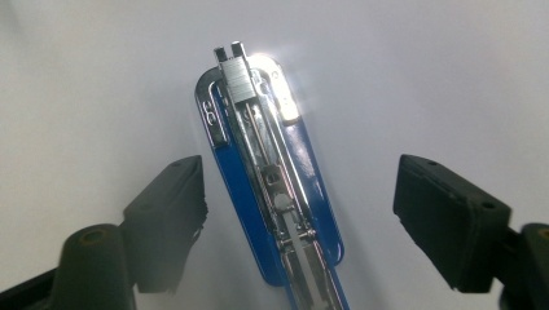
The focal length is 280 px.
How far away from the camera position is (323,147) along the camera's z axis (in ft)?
0.573

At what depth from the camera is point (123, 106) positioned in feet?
0.596

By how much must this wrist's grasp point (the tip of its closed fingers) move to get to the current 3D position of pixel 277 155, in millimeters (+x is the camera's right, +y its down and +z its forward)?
(-7, -6, 33)

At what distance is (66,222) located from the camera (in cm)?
16.9

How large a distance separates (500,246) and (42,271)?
0.715ft

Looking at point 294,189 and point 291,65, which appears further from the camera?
point 291,65

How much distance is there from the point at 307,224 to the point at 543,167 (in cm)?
15.4

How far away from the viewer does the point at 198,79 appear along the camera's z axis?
18.4cm

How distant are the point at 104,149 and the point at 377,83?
0.179 metres

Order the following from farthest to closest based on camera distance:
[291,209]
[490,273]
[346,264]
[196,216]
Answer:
1. [346,264]
2. [291,209]
3. [196,216]
4. [490,273]

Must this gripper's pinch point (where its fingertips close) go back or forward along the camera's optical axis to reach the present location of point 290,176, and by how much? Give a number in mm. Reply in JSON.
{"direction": "forward", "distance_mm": 32}

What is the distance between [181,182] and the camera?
81mm

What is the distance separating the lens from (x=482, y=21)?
18.9 centimetres

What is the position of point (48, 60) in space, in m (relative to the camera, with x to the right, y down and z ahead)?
(-0.153, -0.064, 0.189)

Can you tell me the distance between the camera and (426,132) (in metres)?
0.176

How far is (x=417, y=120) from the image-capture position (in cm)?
17.7

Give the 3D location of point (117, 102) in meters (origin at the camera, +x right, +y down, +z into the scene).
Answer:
(-0.102, -0.034, 0.182)

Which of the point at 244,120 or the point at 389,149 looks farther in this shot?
the point at 389,149

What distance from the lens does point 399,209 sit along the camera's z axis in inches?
3.81

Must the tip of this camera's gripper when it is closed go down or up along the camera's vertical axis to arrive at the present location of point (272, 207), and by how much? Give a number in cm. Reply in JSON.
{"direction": "down", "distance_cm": 1.9}

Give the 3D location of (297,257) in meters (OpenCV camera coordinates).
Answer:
(0.011, 0.048, 0.130)

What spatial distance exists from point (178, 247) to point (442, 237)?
0.071 meters

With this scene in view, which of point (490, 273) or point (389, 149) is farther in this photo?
point (389, 149)

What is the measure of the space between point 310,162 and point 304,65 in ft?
0.220

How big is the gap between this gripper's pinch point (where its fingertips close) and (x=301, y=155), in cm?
5.0

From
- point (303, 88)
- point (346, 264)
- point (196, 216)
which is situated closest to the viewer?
point (196, 216)

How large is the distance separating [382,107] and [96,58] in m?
0.192
